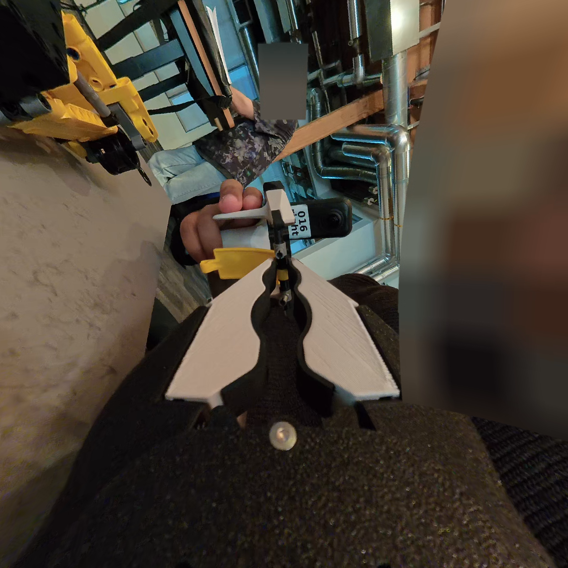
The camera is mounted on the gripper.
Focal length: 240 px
camera range to point (172, 151): 1651 mm
deeper of point (253, 25) and point (55, 332): Point (253, 25)
estimated 3D distance, point (1, 368) to point (333, 321): 111 mm
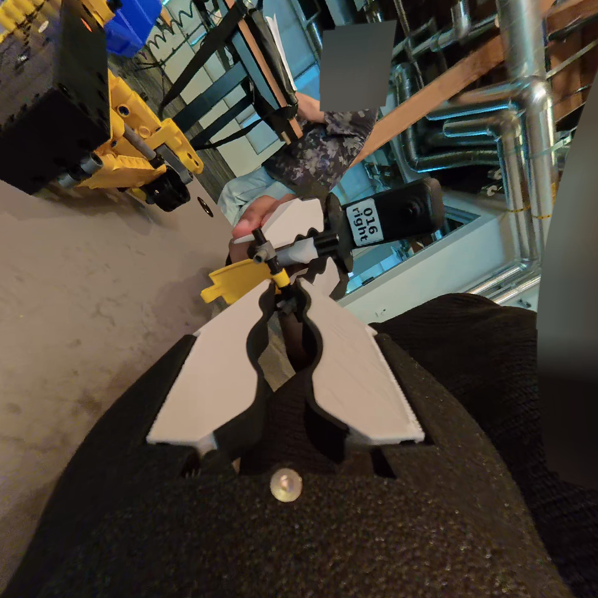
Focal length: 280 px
camera range to point (227, 410): 68 mm
deeper of point (36, 57) and point (475, 316): Point (475, 316)
estimated 3D distance, point (241, 201) to point (461, 183): 3080 mm
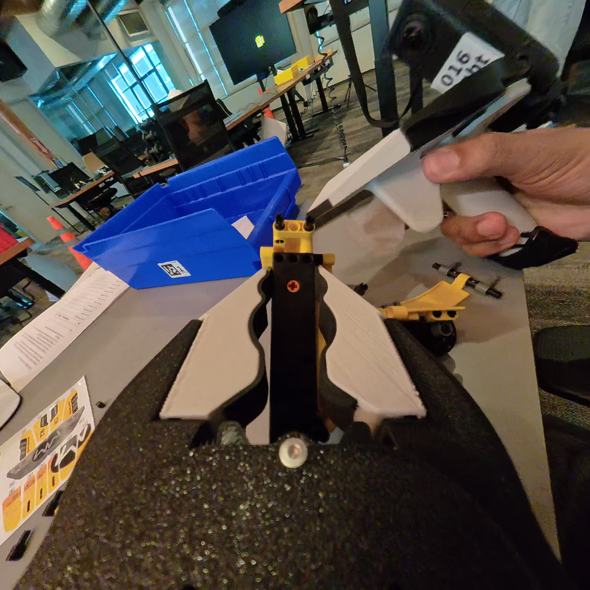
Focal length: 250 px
camera range to point (83, 313): 439 mm
deeper of point (149, 238) and point (506, 429): Point (149, 238)
estimated 3D distance, point (462, 219) to point (506, 429): 129 mm
